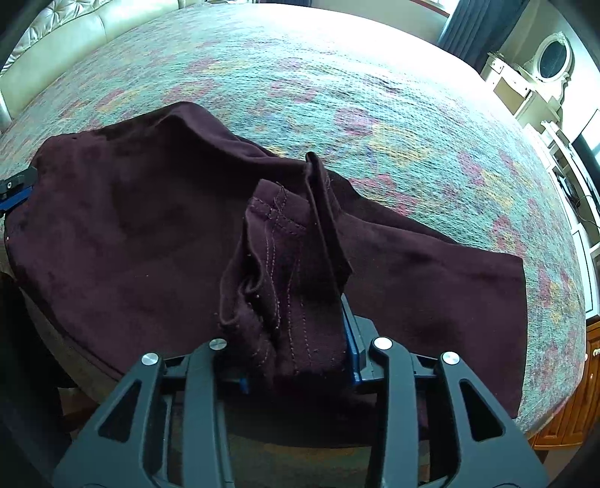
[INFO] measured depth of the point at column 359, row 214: 17.1 centimetres
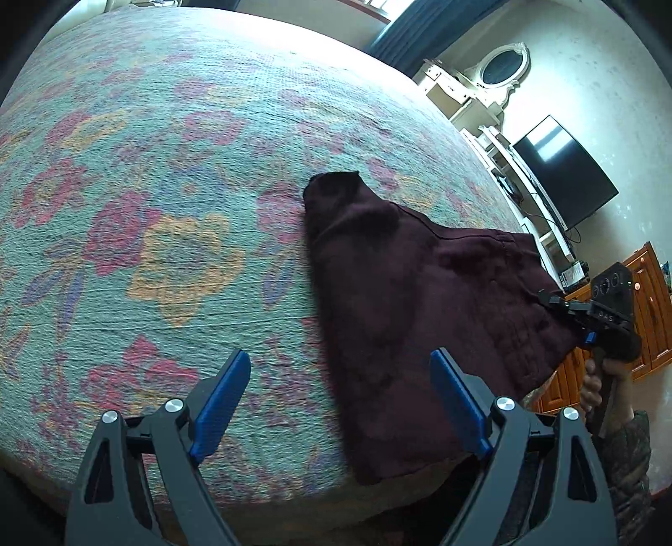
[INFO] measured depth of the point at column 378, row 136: 33.6 centimetres
